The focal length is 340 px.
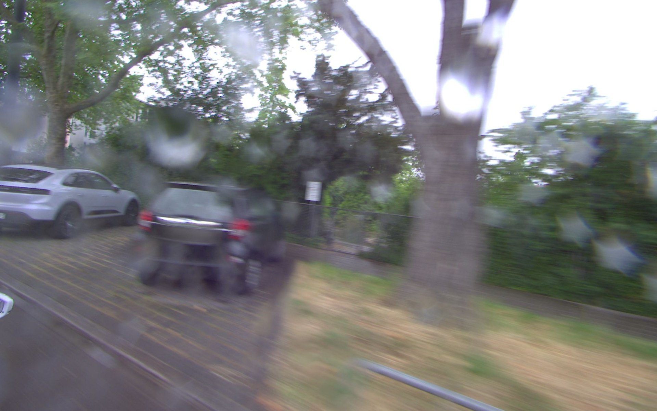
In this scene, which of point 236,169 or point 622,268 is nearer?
point 622,268

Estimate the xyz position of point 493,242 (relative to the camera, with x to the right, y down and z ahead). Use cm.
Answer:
(372, 60, 768)

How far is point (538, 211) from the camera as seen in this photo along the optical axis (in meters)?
7.40

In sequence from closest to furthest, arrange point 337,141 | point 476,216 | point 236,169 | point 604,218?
1. point 476,216
2. point 604,218
3. point 337,141
4. point 236,169

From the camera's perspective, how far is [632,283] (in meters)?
6.41

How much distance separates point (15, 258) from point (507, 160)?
12.4 metres

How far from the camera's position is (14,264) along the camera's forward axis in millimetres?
6788

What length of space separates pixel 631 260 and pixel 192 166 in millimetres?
13561

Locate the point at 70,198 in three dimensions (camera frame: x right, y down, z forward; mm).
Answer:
(-6054, -367, 7869)

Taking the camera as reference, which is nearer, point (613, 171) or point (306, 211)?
point (613, 171)

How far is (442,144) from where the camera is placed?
4138mm

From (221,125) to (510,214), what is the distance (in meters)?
11.3

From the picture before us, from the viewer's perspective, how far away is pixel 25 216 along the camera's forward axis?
7.03m

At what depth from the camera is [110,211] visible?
9.49 m

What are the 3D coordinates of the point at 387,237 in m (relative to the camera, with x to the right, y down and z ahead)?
(1.56, 0.61, 9.22)

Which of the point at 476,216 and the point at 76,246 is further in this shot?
the point at 76,246

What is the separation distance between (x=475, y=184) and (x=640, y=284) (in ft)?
16.5

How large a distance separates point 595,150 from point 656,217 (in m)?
1.57

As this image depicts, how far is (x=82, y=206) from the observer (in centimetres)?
834

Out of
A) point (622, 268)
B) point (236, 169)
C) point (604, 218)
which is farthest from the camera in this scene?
point (236, 169)

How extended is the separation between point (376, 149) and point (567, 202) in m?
4.73

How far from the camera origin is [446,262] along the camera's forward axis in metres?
3.97

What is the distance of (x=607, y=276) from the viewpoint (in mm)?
6589
